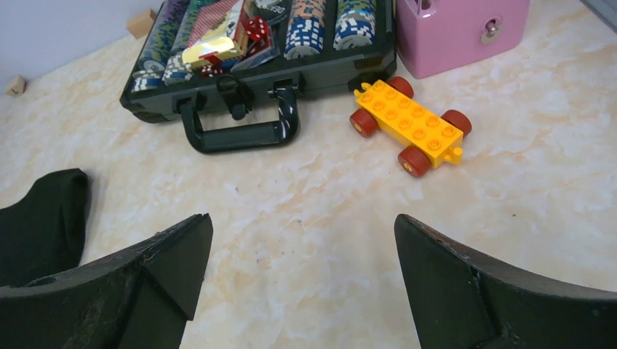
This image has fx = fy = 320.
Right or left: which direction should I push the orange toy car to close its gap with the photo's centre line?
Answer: left
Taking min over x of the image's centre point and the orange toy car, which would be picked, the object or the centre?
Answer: the centre
